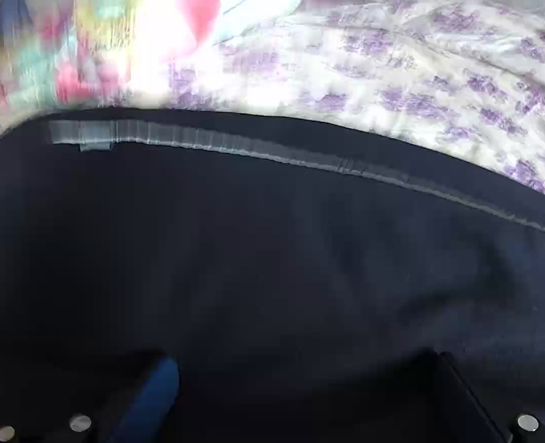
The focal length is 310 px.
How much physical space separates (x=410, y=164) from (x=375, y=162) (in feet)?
0.06

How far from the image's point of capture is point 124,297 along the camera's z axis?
0.375ft

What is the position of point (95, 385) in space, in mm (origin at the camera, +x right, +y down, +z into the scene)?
(-70, 58, 93)

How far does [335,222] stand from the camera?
0.13 metres

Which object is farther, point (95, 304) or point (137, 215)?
point (137, 215)

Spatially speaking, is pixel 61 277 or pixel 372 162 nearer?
pixel 61 277

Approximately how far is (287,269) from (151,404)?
0.07 metres

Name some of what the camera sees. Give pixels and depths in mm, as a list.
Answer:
- pants [304,255]: 122 mm

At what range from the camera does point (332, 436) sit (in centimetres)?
8.5

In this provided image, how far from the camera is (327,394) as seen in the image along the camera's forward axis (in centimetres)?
9.3

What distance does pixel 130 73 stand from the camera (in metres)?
0.24

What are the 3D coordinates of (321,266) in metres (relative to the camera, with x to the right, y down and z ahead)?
(0.019, 0.017, 0.119)

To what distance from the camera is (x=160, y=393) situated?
8.6 centimetres

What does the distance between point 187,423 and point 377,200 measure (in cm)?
12.1

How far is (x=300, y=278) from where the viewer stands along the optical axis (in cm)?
11.7

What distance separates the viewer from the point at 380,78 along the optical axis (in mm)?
230

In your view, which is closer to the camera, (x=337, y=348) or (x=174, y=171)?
(x=337, y=348)

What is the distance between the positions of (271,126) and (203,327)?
12.0cm
